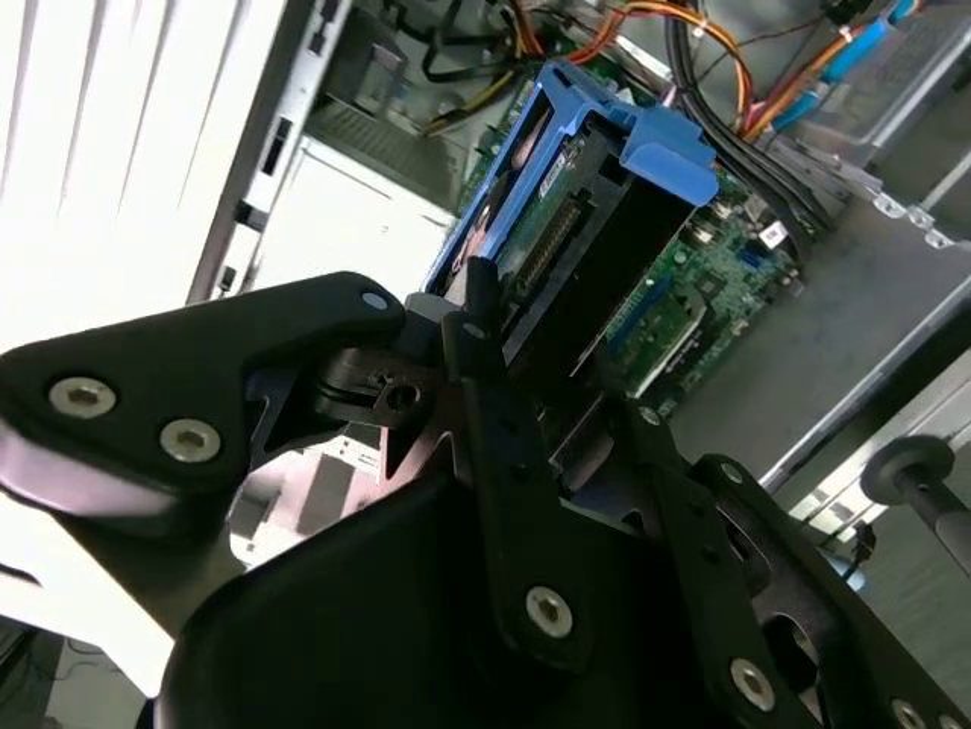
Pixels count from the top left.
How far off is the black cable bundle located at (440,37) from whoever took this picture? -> 37.8 centimeters
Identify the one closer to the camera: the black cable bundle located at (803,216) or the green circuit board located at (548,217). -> the green circuit board
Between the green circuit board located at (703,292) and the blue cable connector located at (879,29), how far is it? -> 19.4 centimeters
